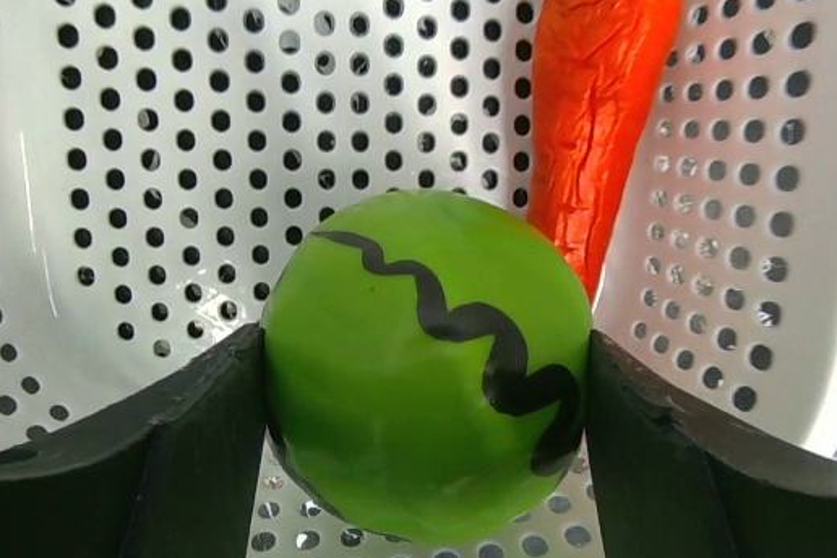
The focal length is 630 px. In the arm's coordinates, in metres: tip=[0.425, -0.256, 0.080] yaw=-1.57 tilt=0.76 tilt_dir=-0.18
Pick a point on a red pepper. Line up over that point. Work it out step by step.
Red pepper: at (612, 8)
Going straight down, the gripper lands at: (432, 344)
Gap right in the image ≈ 0.050 m
Gap up in the image ≈ 0.085 m
Image right, in the arm's axes = (cos(yaw), sin(yaw)) = (cos(-1.57), sin(-1.57)) = (0.001, -1.000)
Image up, in the arm's axes = (-sin(yaw), cos(yaw)) = (1.000, 0.001)
Move = gap right × image right + gap up × image up = 0.050 × (0.001, -1.000) + 0.085 × (1.000, 0.001) = (0.085, -0.050) m
Goal = tip + move = (0.425, -0.256) + (0.085, -0.050) = (0.510, -0.306) m
Distance to move = √(0.085² + (-0.050)²) = 0.099 m
Lined up before the move (within 0.02 m)? 0.099 ≥ 0.02, so no
